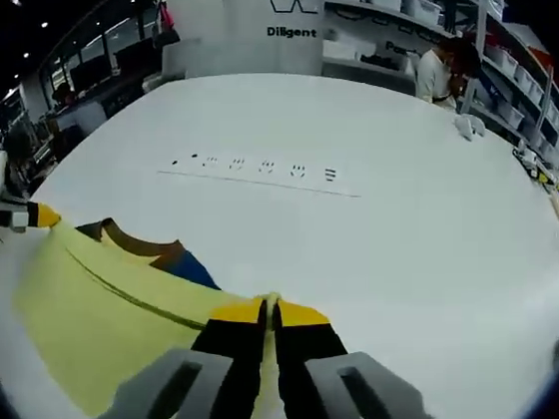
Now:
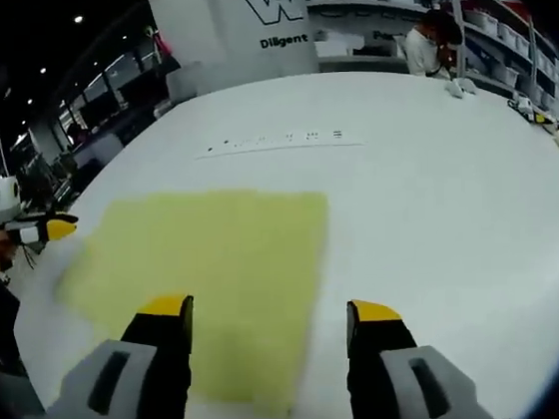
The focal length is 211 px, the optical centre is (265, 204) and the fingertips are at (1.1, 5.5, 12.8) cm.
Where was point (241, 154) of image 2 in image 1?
[208, 179]
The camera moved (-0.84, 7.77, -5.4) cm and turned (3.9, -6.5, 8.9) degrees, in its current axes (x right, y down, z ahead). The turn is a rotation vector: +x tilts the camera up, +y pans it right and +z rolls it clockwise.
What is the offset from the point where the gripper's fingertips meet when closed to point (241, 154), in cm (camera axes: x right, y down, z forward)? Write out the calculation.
In image 1: (208, 179)
Lens distortion: small
With the camera's turn undone = (208, 179) rotated by (-3.9, 6.5, -8.9) degrees = (231, 201)
Shift in y = 201 − 154 = 47 px
Pixels from centre = 201 − 204 = -3 px
Depth = (focal length × move down − pixels from centre × move ahead) ÷ shift = (211 × 7.77 − (-3) × (-5.4)) ÷ 47 = (1639.47 − 16.2) ÷ 47 = 1623.27 ÷ 47 = 34.5 cm
Right of the camera ≈ -4.1 cm
Down from the camera ≈ -8.5 cm
From the fingertips = (right, down, depth) − fingertips = (-4.1, -8.5, 34.5) − (1.1, 5.5, 12.8) = (-5.2, -14.0, 21.7) cm
Is that point where the fingertips would close? no
